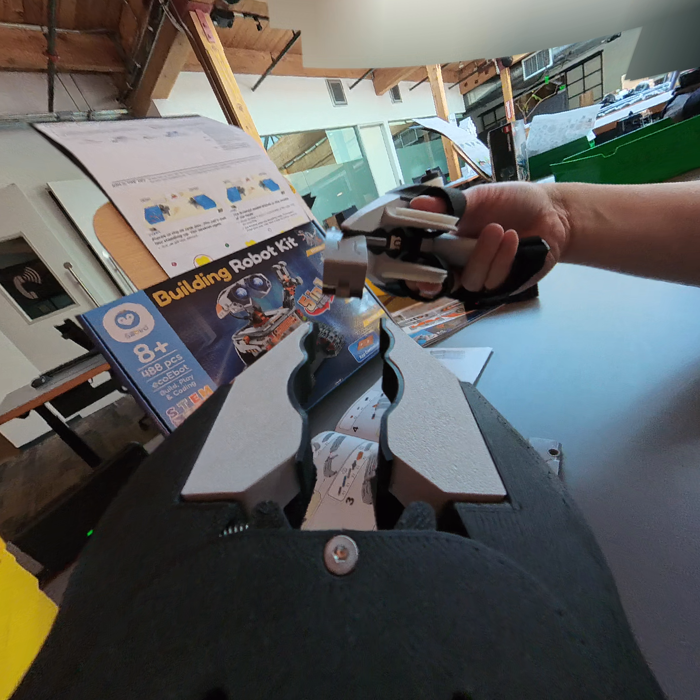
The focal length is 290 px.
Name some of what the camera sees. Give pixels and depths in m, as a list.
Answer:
- grey block assembly [344,271]: 0.161 m

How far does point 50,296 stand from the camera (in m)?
3.21

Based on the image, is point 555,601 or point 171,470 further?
point 171,470

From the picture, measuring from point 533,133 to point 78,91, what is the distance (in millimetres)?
4832

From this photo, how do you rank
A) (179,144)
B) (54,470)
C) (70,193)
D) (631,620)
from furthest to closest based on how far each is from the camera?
(70,193) > (54,470) > (179,144) > (631,620)

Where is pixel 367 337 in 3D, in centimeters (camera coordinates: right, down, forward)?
(2.5, -1.8, 41.7)

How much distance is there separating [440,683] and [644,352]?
0.36m

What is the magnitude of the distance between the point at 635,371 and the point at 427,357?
0.27 meters

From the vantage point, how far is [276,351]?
110 millimetres

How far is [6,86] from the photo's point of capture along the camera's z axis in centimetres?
297.7

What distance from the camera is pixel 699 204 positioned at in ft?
0.72

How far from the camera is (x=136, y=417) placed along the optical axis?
2787 millimetres

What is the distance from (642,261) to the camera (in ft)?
0.80

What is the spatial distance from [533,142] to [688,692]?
1.79m

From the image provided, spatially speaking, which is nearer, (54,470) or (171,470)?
(171,470)

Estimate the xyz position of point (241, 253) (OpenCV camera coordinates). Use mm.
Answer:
(-143, -127, 389)

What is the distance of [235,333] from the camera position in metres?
0.35

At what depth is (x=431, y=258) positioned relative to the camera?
0.23 meters
